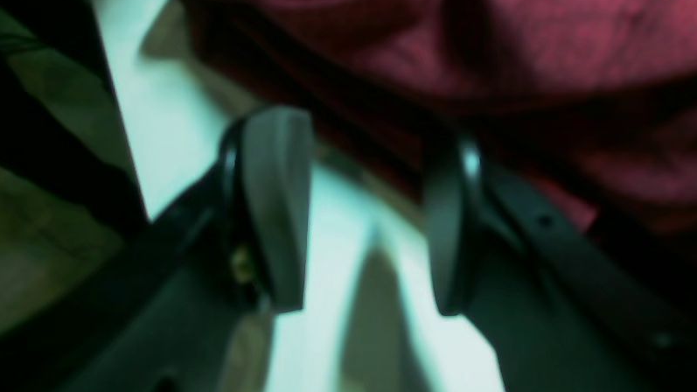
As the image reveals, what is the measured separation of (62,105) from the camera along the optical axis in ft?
4.214

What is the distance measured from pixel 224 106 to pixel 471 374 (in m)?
0.110

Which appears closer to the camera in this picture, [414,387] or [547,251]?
[547,251]

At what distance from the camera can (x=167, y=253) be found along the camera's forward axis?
0.242 feet

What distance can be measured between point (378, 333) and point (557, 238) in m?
0.069

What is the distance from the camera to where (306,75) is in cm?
14.8

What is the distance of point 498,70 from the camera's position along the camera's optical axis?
4.97 inches

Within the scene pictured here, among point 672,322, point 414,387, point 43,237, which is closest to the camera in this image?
point 672,322

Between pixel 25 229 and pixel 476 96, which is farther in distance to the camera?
pixel 25 229

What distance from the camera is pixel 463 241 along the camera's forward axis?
88 millimetres

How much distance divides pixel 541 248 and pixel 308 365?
0.267 feet

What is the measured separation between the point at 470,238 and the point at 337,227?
0.194ft

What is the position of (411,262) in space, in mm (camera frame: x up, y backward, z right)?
(-19, -134, 18)

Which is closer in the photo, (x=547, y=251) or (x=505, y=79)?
(x=547, y=251)

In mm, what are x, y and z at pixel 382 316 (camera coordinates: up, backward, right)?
(-33, -131, 9)

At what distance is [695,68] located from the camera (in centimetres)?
11.1

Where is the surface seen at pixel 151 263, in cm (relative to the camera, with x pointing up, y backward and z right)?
(-1.0, -7.2, -2.9)

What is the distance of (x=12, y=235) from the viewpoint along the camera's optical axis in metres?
1.224

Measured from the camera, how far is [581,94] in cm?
11.8

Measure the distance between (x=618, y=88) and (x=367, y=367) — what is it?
9.6 centimetres

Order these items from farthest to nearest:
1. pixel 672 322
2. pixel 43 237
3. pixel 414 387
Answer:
pixel 43 237
pixel 414 387
pixel 672 322

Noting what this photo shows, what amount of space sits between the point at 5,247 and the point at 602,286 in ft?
4.781

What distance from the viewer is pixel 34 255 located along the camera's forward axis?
1191 mm
